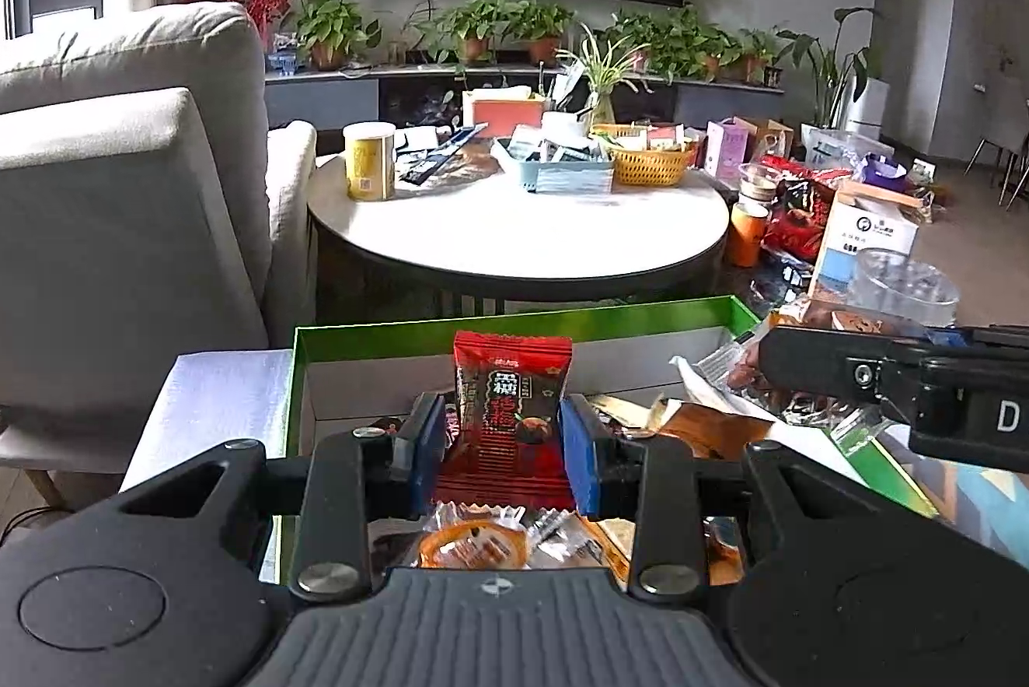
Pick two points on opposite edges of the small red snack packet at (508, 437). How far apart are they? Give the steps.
Real span ≈ 4.2 cm
Opposite edges: (504, 505), (514, 336)
Span in pixels = √((514 - 504)² + (505 - 336)²) = 169 px
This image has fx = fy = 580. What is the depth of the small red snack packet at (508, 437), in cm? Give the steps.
Distance = focal length × real span / span in pixels = 580 × 4.2 / 169 = 14.4 cm
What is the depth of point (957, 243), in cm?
211.1
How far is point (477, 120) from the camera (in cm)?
123.2
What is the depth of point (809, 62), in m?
2.700
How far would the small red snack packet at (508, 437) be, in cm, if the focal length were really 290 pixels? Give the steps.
Distance = focal length × real span / span in pixels = 290 × 4.2 / 169 = 7.2 cm
